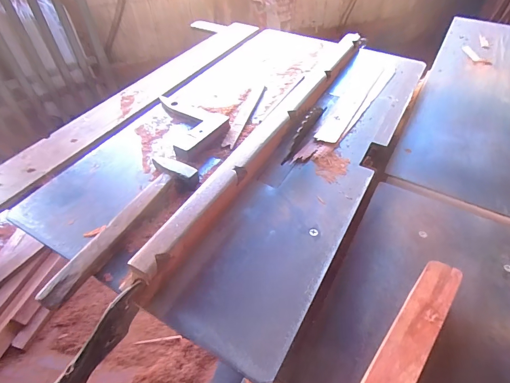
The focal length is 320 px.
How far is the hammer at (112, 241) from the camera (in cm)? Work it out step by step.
Edge pixels: (35, 299), (183, 165)
True span across the view ≈ 31.2 cm
Span in pixels = √((183 - 35)² + (299 - 165)²) = 200 px
Depth = focal length × true span / span in pixels = 320 × 31.2 / 200 = 49.9 cm
